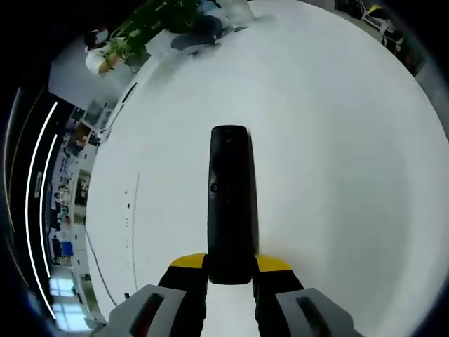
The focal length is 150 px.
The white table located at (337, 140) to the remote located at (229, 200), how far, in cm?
12.0 cm

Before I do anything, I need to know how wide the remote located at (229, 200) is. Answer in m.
0.036 m

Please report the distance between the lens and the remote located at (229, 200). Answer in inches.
4.8 in

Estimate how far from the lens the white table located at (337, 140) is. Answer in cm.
11.6 cm

